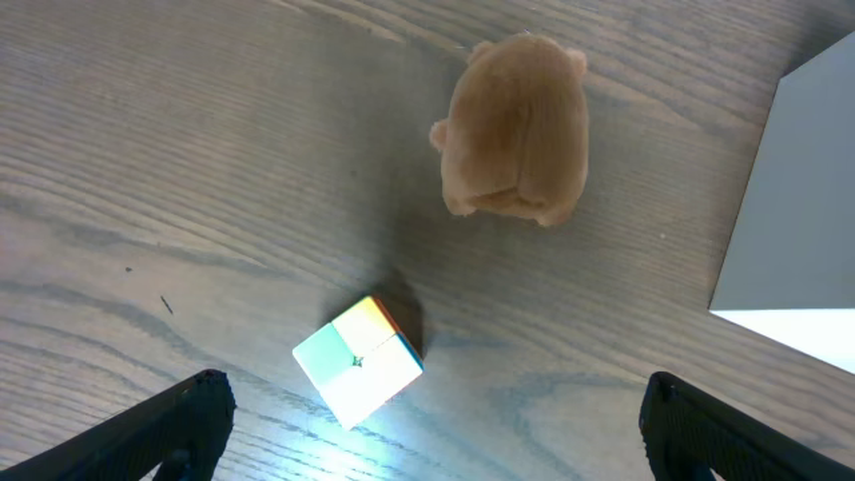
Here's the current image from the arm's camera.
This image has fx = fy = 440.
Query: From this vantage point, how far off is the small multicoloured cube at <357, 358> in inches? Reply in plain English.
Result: The small multicoloured cube at <357, 358> lies at roughly 8.8in from the camera.
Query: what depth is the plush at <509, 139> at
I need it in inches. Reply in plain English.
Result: The camera depth at the plush at <509, 139> is 8.8in.
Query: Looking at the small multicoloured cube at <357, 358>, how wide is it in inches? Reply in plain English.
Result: The real width of the small multicoloured cube at <357, 358> is roughly 2.0in.
